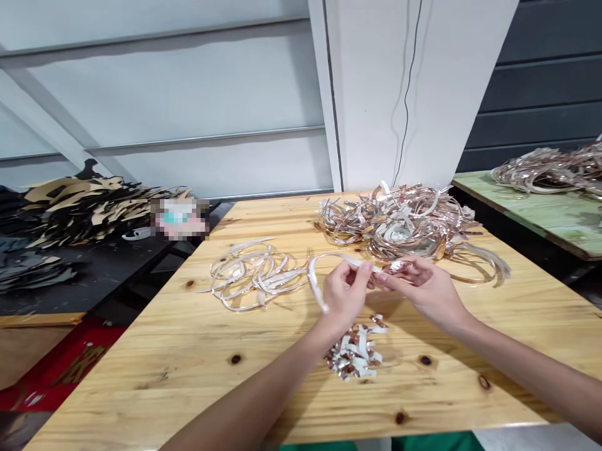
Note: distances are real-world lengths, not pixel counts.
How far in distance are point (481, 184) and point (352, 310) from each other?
77.8cm

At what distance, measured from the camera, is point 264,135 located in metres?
0.75

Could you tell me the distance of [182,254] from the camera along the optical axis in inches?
34.76

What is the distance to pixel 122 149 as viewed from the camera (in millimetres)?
832

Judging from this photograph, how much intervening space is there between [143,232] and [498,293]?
886mm

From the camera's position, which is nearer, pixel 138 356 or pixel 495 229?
pixel 138 356

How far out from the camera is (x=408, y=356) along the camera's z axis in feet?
0.82

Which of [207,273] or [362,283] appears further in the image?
[207,273]

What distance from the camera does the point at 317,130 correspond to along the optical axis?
2.233ft

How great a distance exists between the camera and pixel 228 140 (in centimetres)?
79.1

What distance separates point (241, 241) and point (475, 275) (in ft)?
1.85

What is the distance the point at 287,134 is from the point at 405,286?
2.460ft

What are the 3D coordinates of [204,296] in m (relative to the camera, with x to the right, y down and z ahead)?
(-0.186, 0.188, 0.426)

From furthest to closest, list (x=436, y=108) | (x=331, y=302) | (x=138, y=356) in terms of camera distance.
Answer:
(x=436, y=108)
(x=138, y=356)
(x=331, y=302)

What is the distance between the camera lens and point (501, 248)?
38.0 centimetres

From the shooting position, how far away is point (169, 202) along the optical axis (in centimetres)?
71.3

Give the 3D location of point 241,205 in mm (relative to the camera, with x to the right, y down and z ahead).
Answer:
(-227, -102, 833)

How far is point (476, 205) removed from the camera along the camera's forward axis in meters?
0.74

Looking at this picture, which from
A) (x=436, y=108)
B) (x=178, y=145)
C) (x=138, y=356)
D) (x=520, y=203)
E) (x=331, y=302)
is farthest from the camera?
(x=178, y=145)

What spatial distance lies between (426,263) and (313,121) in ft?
2.21

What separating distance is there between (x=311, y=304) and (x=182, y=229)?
450 mm

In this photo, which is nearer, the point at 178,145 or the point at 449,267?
the point at 449,267

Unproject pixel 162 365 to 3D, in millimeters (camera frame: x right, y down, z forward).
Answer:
(-199, 276, 324)
